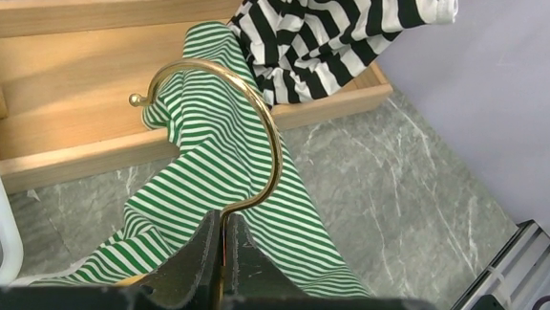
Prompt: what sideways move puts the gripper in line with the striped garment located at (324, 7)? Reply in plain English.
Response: The arm's lateral step to align the jaws with the striped garment located at (324, 7) is 0.099 metres to the right.

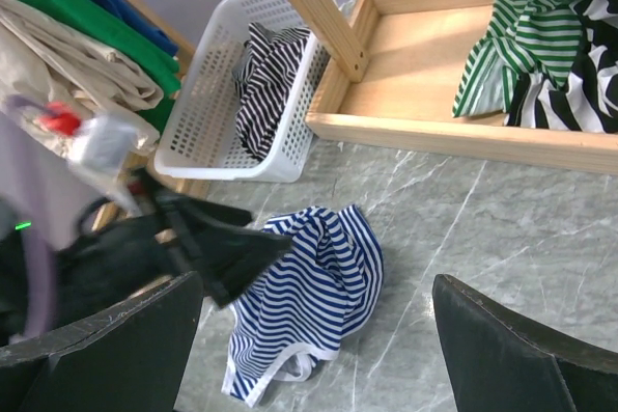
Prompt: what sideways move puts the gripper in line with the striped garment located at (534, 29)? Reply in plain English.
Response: The arm's lateral step to align the jaws with the striped garment located at (534, 29) is 0.200 metres to the right.

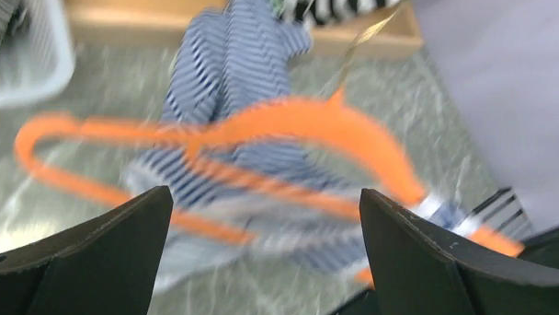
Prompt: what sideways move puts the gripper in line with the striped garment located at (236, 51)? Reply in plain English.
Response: The arm's lateral step to align the jaws with the striped garment located at (236, 51) is 0.050 metres to the left.

